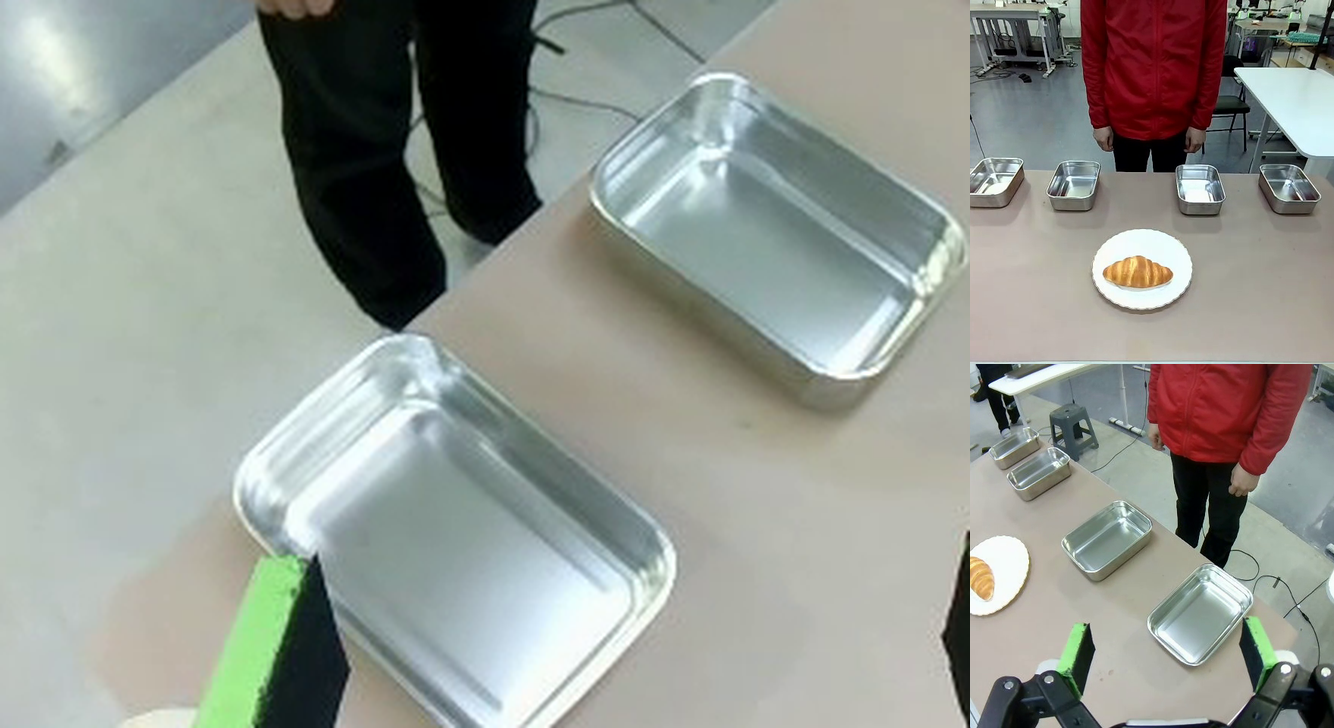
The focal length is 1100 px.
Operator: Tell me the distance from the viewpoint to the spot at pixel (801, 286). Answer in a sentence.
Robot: The estimated depth of the spot at pixel (801, 286) from the camera is 58 centimeters.
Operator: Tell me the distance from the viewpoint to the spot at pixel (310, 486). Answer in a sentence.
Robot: The estimated depth of the spot at pixel (310, 486) from the camera is 54 centimeters.
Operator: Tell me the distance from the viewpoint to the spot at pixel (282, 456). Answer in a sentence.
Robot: The estimated depth of the spot at pixel (282, 456) from the camera is 51 centimeters.
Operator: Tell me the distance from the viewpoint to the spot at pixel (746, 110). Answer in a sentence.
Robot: The estimated depth of the spot at pixel (746, 110) from the camera is 60 centimeters.
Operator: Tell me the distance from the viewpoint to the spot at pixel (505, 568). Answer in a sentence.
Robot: The estimated depth of the spot at pixel (505, 568) from the camera is 53 centimeters.
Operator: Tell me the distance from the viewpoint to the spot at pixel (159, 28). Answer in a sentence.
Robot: The estimated depth of the spot at pixel (159, 28) from the camera is 196 centimeters.
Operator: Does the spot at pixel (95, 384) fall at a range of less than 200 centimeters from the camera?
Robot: Yep.
